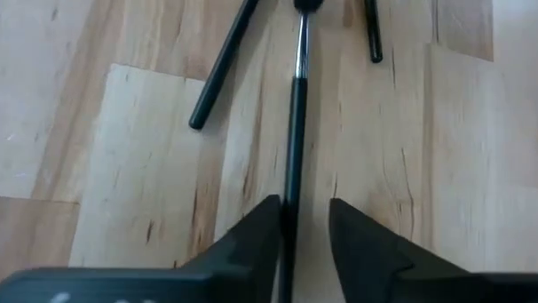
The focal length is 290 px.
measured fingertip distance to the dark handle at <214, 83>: 2.3in.
